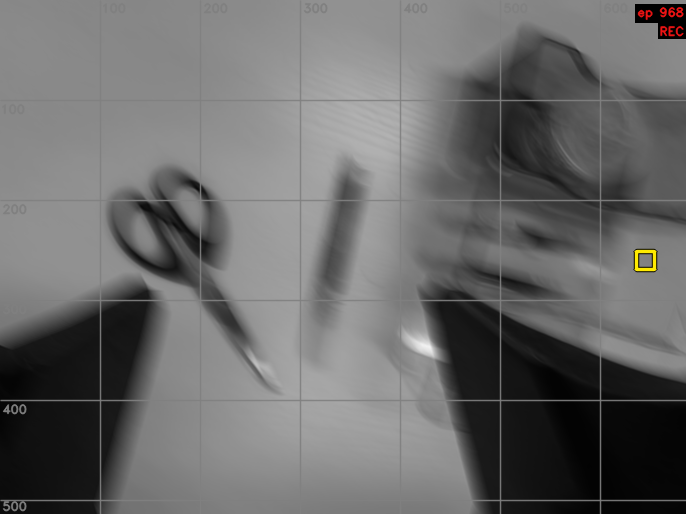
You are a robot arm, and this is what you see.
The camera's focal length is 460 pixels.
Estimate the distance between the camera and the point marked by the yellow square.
Its depth is about 13.0 in.
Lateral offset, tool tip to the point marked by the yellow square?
Best guess: 9.8 in right.
